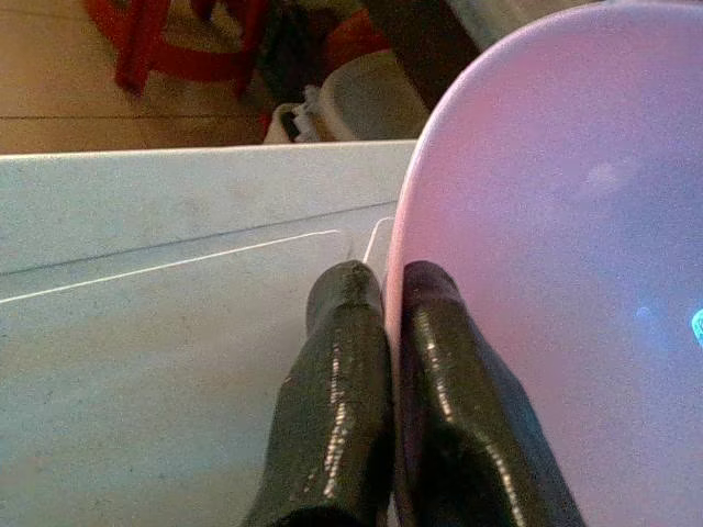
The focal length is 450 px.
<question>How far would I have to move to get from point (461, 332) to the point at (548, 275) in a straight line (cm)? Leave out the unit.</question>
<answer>7.3</answer>
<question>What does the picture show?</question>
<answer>A gripper's two dark fingers are on either side of the rim of a pinkish-purple container, beside a pale surface.</answer>
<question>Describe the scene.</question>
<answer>Two dark, shiny gripper fingers straddle the rim of a large pinkish-purple bowl or basin. It is next to a pale, flat surface with a raised edge. Beyond that edge are a tiled floor, the legs of a red stool and some whitish items.</answer>
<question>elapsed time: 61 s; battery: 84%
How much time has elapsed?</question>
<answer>61 seconds</answer>
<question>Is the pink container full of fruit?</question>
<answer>No, no fruit can be seen in it.</answer>
